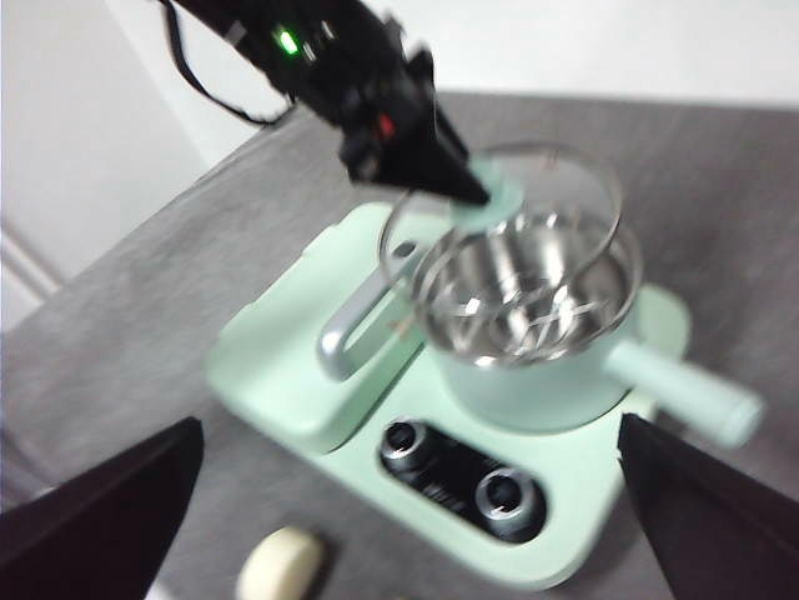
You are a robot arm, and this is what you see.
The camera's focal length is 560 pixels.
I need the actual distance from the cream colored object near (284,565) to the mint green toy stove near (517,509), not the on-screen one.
17.6 centimeters
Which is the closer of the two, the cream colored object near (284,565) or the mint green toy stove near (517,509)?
the mint green toy stove
